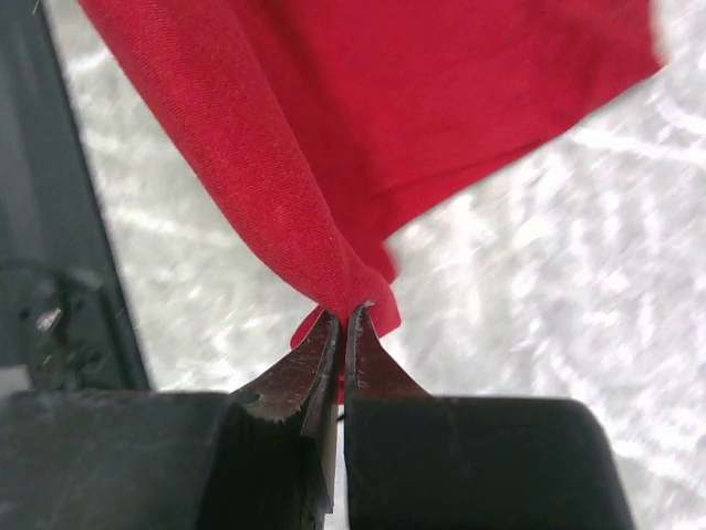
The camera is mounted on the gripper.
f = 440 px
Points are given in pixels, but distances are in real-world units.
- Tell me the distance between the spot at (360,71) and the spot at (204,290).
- About 184 millimetres.
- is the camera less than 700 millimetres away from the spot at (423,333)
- yes
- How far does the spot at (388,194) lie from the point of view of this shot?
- Estimated at 291 millimetres.
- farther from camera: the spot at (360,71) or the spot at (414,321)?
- It's the spot at (414,321).
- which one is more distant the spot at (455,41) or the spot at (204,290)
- The spot at (204,290) lies farther out.
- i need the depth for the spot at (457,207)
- It's roughly 299 millimetres from the lens.
